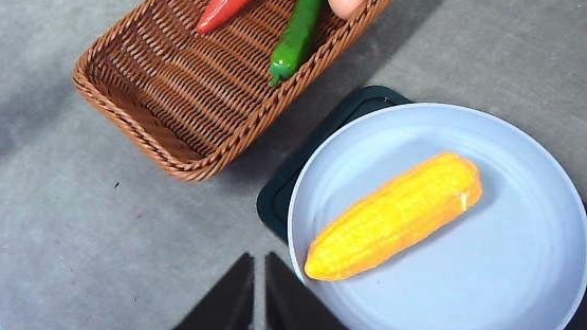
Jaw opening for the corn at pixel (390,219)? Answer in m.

I'd estimate 0.043 m.

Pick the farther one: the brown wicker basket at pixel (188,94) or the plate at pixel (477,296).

It's the brown wicker basket.

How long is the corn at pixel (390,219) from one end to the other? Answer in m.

around 0.137 m

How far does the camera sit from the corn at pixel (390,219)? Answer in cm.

The depth is 32.0 cm.

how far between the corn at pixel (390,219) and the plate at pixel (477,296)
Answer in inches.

It comes to 3.2 in.

